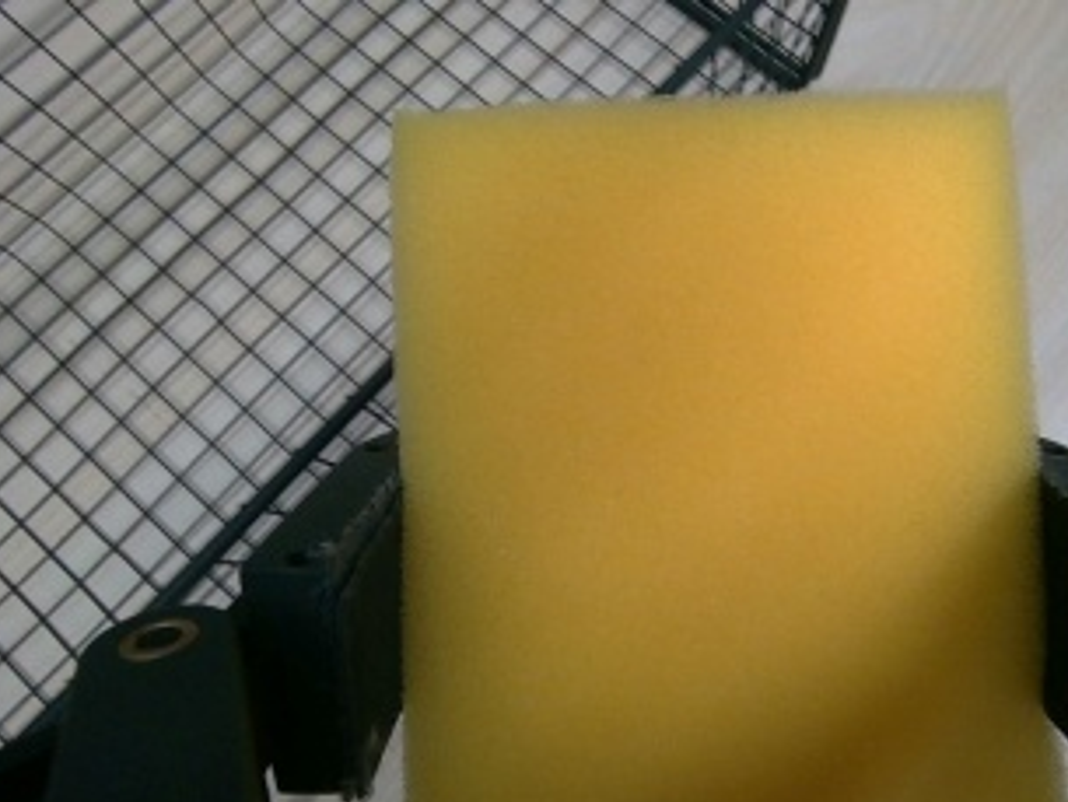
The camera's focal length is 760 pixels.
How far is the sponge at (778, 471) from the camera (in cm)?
7.5
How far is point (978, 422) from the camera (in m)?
0.07
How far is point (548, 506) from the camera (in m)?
0.07
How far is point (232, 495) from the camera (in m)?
0.21
